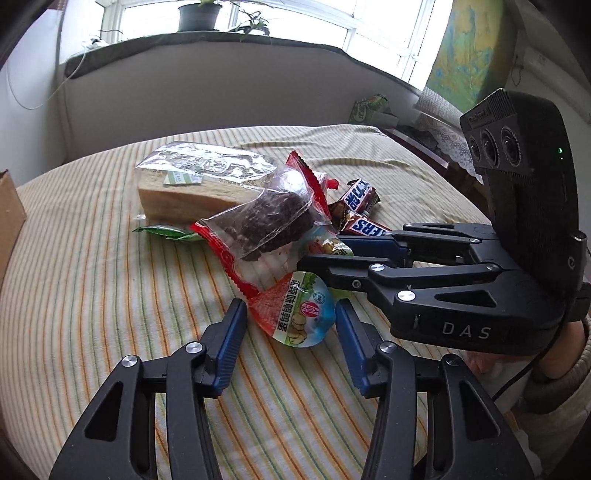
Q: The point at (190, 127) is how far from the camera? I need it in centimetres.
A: about 58.8 centimetres
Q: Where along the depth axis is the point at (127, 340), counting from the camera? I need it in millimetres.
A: about 92 millimetres
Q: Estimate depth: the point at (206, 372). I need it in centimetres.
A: about 6.9 centimetres
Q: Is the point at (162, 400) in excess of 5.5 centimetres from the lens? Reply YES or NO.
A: YES
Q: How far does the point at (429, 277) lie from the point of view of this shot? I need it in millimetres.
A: about 81 millimetres
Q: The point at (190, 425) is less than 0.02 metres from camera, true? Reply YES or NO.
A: NO
